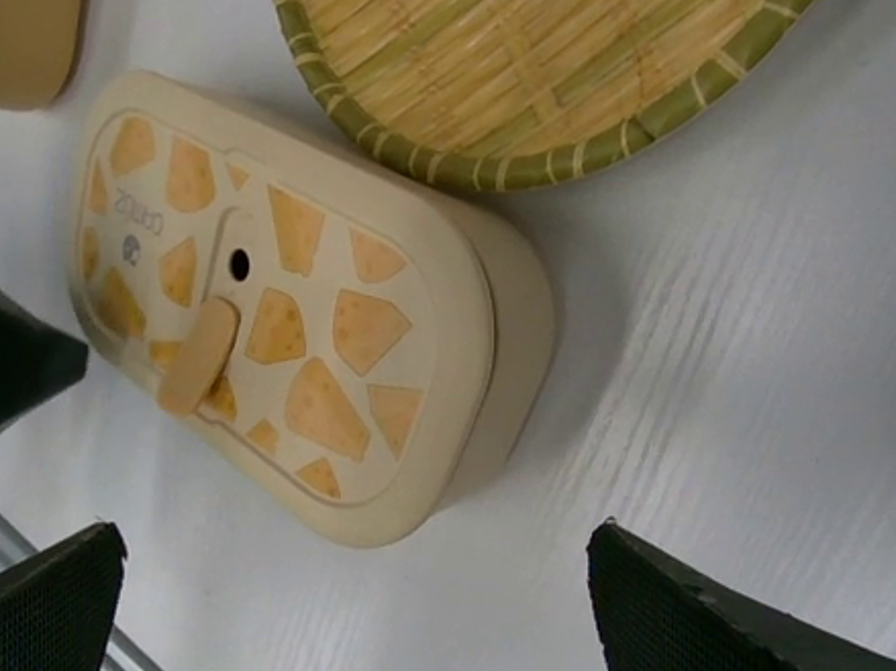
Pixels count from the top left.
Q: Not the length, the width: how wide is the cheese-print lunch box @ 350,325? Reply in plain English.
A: It's about 10.0 cm across.
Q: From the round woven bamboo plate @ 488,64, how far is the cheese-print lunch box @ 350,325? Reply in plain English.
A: Somewhere around 8.4 cm.
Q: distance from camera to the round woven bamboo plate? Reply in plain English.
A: I'd say 22.3 cm.
